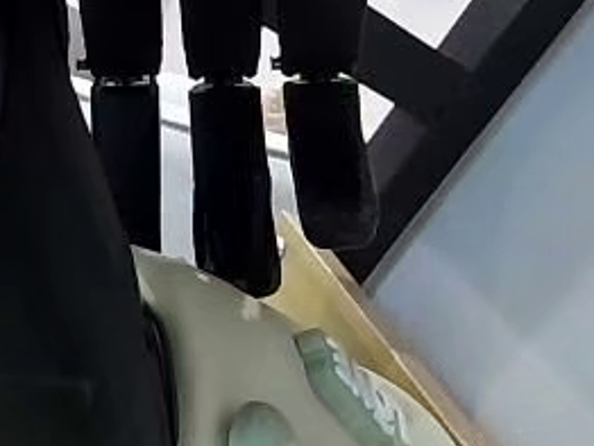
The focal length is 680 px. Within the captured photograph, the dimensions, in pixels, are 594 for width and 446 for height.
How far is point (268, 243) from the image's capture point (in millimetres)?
156

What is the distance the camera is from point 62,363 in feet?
0.221

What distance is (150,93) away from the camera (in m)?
0.156

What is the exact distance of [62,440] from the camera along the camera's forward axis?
7.3 cm

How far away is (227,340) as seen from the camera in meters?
0.100

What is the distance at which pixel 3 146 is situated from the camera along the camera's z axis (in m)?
0.052

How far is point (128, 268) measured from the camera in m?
0.077

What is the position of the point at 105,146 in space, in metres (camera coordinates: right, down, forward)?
(-0.041, -0.016, 0.144)

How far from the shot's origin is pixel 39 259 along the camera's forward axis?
0.197 ft

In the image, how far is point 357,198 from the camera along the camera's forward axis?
0.154 m
